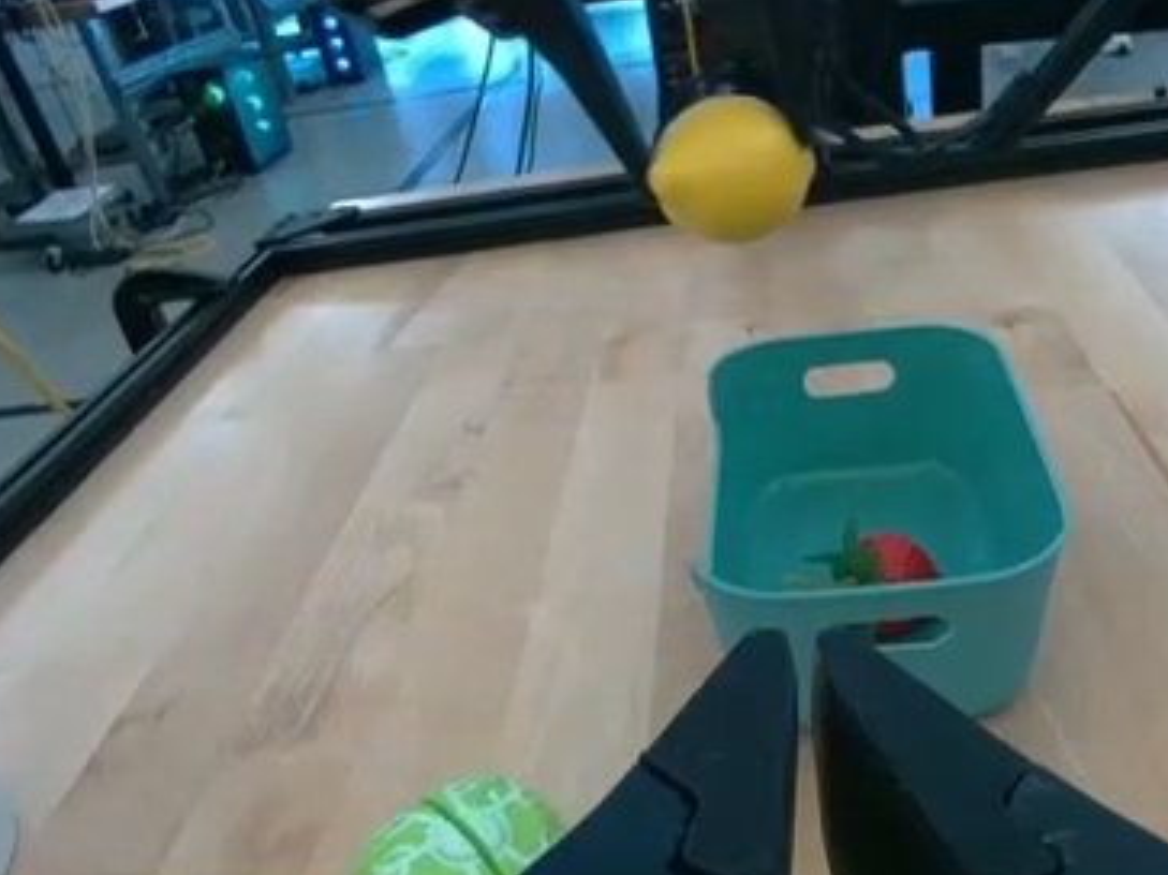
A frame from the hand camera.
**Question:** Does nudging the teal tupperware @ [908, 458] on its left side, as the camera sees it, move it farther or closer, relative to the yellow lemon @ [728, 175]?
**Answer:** Farther

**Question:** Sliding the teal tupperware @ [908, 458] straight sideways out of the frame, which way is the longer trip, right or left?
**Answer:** Left

